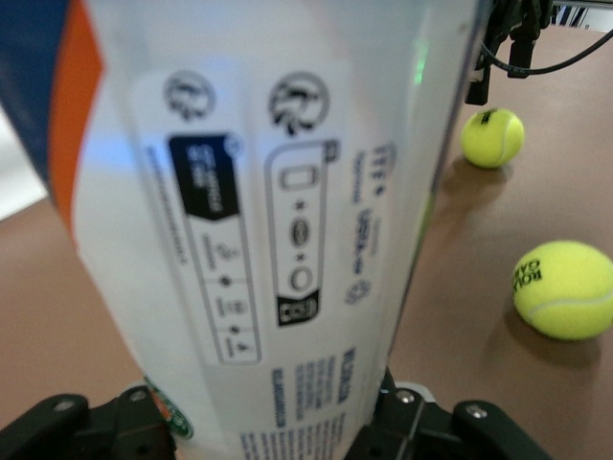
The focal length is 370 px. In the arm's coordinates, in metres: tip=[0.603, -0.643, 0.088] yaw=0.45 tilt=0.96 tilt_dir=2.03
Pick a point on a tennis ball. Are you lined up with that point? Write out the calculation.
Tennis ball: at (562, 280)
Spot straight below the gripper: (296, 453)
Error right in the image: about 0.180 m
Error up in the image: about 0.082 m
Image right, in the arm's axes = (cos(yaw), sin(yaw)) = (cos(0.45), sin(0.45)) = (0.900, 0.435)
Image up, in the arm's axes = (-sin(yaw), cos(yaw)) = (-0.435, 0.900)
Move = error right * image right + error up * image up = 0.180 * (0.900, 0.435) + 0.082 * (-0.435, 0.900) = (0.126, 0.152) m
Goal = tip + move = (0.603, -0.643) + (0.126, 0.152) = (0.729, -0.491) m
Length of the move = sqrt(0.126^2 + 0.152^2) = 0.197 m
Lined up (within 0.02 m)? 0.197 >= 0.02, so no
